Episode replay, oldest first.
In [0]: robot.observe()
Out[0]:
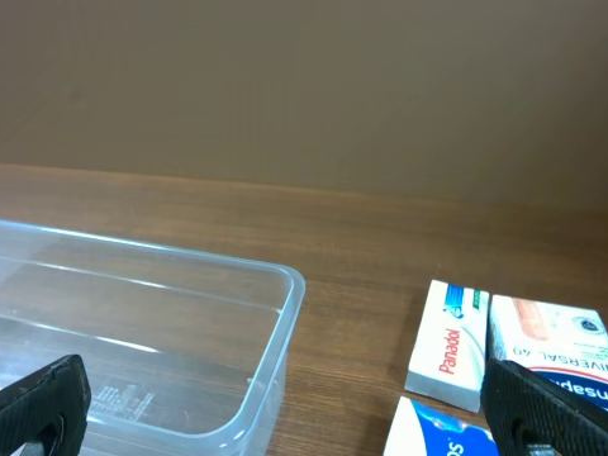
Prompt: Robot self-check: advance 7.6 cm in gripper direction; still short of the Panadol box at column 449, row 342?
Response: Yep

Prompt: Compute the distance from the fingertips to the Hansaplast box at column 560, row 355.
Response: approx 27.1 cm

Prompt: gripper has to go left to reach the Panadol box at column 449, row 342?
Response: Nope

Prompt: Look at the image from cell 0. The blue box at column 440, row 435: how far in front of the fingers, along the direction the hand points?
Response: Looks like 9.6 cm.

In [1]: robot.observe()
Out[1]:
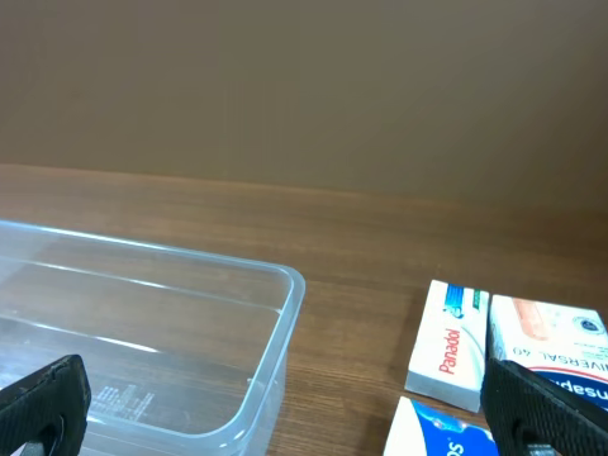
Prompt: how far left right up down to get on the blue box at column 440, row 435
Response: Shift it 8.4 cm to the right and 13.9 cm down.

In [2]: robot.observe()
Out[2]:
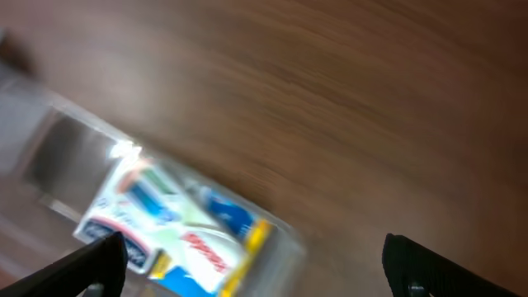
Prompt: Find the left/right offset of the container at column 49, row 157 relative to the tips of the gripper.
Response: Should be 24.8 cm to the left.

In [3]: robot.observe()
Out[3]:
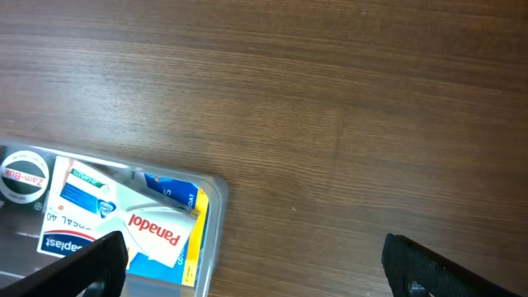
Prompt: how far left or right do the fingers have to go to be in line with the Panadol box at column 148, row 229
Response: 10.1 cm to the left to line up with the Panadol box at column 148, row 229.

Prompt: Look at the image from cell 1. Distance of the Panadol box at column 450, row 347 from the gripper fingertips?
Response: Approximately 24.7 cm.

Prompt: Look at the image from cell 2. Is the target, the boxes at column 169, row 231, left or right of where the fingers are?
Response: Left for the boxes at column 169, row 231.

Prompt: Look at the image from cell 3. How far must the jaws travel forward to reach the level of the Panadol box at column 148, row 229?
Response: Looks like 11.3 cm.

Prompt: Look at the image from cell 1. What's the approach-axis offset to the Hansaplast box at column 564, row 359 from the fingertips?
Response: 14.8 cm forward.

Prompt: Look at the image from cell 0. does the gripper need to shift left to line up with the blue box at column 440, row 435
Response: Nope

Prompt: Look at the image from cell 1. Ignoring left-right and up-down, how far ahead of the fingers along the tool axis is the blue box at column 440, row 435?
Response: About 9.6 cm, forward only.

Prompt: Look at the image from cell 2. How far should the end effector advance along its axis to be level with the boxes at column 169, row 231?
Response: About 10.9 cm.

